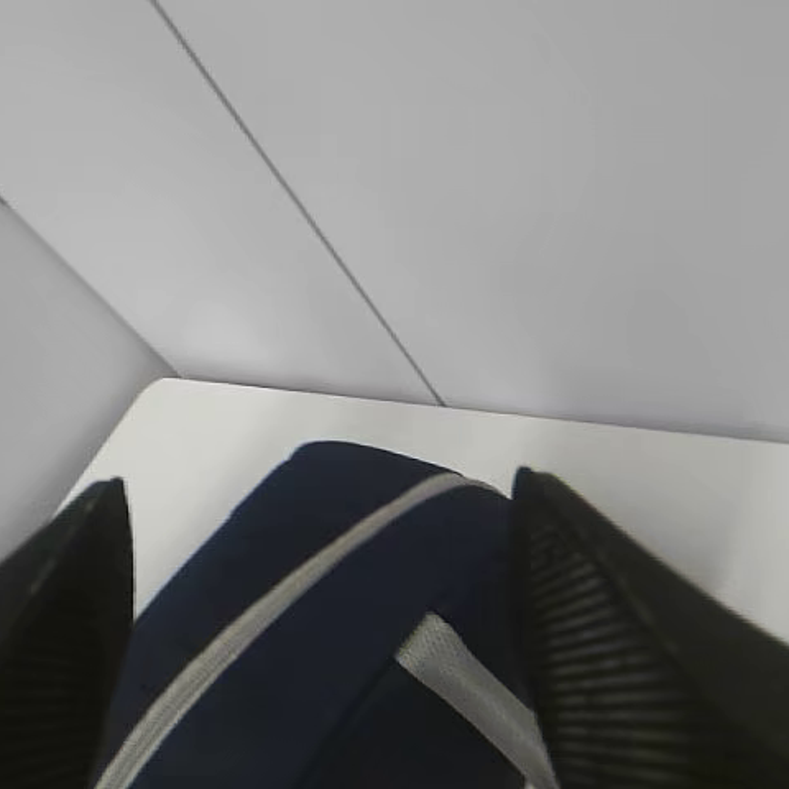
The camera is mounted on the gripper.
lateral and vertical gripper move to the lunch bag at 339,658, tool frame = right by 0.010 meters / down by 0.138 meters
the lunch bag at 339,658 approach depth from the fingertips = 0.116 meters
